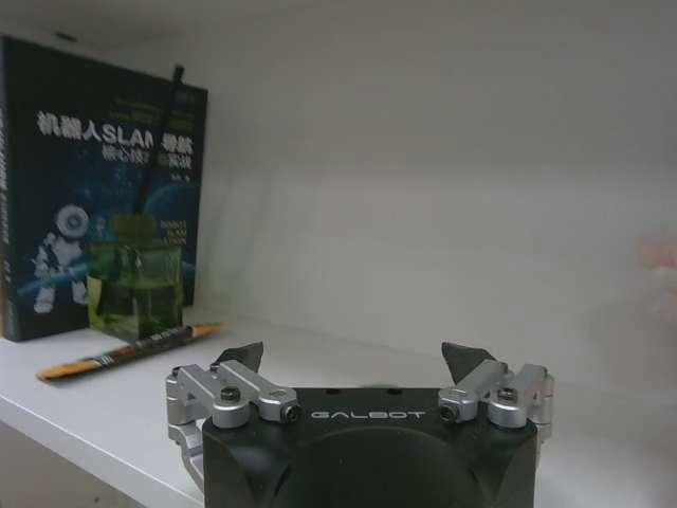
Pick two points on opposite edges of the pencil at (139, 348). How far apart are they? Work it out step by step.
Real size ≈ 14.7 cm
Edge pixels: (41, 380), (219, 324)
Size in pixels = √((219 - 41)² + (380 - 324)²) = 187 px
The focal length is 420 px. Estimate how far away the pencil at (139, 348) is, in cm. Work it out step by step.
Distance from the camera = focal length × real size / size in pixels = 420 × 14.7 / 187 = 33.0 cm
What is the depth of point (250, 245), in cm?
45.8
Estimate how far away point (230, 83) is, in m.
0.45
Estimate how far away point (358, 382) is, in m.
0.32
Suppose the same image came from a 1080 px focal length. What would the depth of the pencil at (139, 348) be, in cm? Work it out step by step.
Distance from the camera = focal length × real size / size in pixels = 1080 × 14.7 / 187 = 84.9 cm
